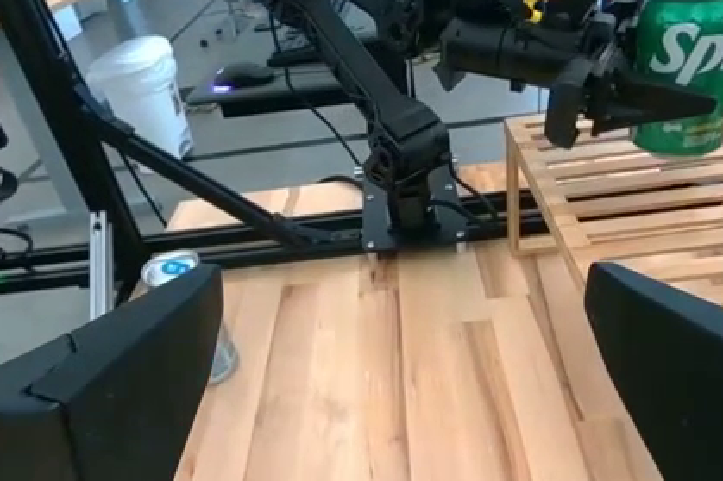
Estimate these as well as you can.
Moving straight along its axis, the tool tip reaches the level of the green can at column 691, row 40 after 278 mm.
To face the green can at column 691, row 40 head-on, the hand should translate 208 mm right and 19 mm up.
